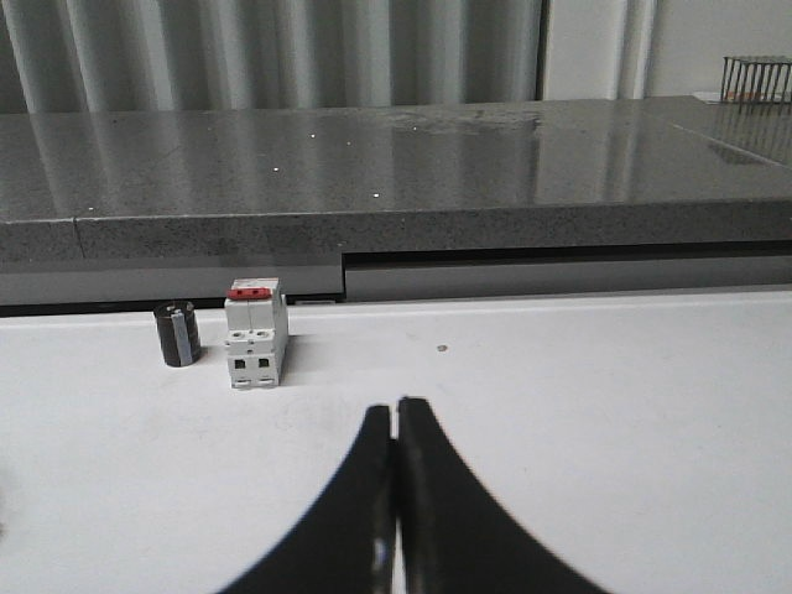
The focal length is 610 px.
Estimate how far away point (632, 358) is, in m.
0.484
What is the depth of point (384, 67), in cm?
103.5
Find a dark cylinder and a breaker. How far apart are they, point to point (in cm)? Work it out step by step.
Dark cylinder: at (175, 316), depth ≈ 46.7 cm
Breaker: at (256, 316), depth ≈ 44.8 cm
Gap in the image plane ≈ 6.6 cm
Depth gap = 46.7 − 44.8 = 1.9 cm
Total distance = √(gap in the image plane² + depth gap²) = √(6.6² + 1.9²) = 6.9 cm
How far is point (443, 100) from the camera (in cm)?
107.4
